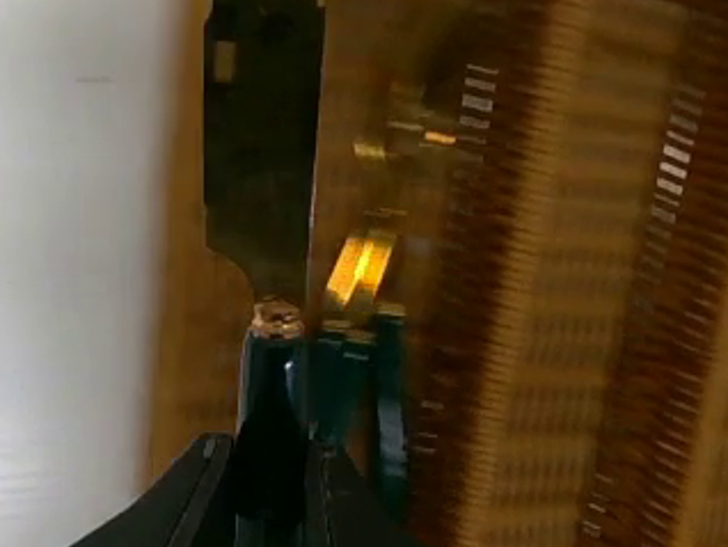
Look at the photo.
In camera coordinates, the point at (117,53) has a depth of 0.266 metres.
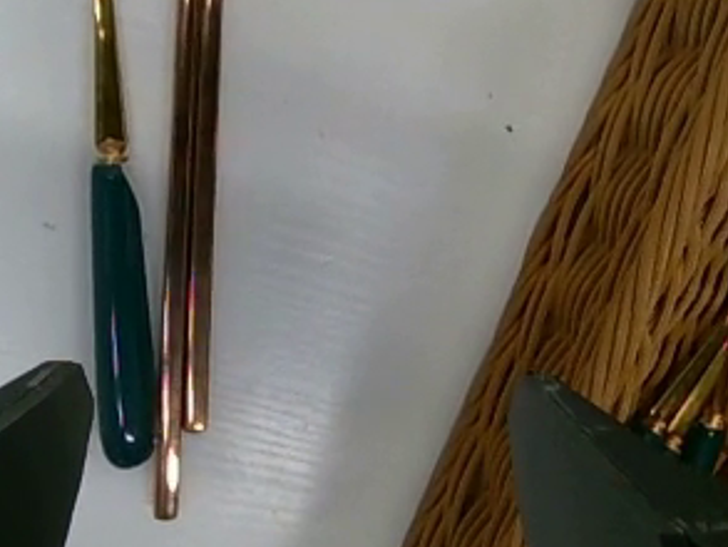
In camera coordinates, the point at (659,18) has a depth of 0.260 metres.
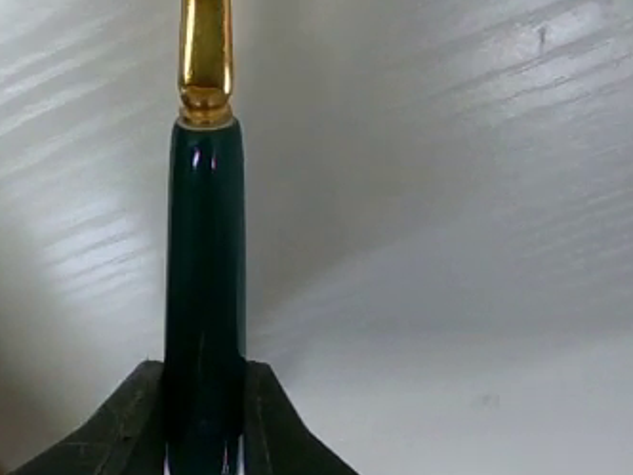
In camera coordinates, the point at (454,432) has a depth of 0.181 metres.
